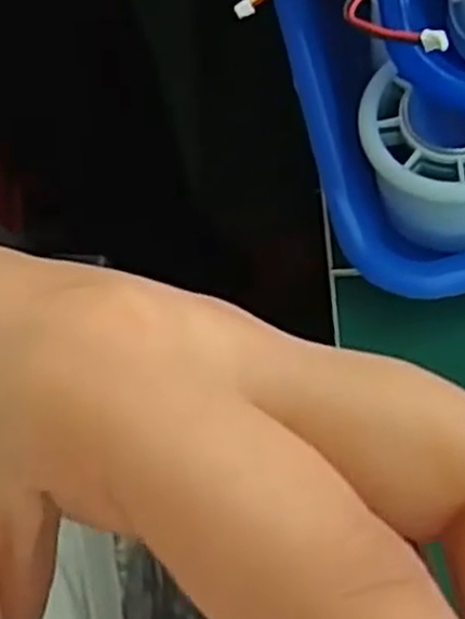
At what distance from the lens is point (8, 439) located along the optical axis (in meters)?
0.104

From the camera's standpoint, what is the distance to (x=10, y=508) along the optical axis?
0.109 metres

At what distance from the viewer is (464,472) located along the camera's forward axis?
10.4cm

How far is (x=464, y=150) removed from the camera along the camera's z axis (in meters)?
0.249

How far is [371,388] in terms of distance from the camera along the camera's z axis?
11.1 cm

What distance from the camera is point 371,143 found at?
0.259 meters

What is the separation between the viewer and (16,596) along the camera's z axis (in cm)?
12.1

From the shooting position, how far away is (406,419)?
108 millimetres

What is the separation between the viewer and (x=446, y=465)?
0.105 m
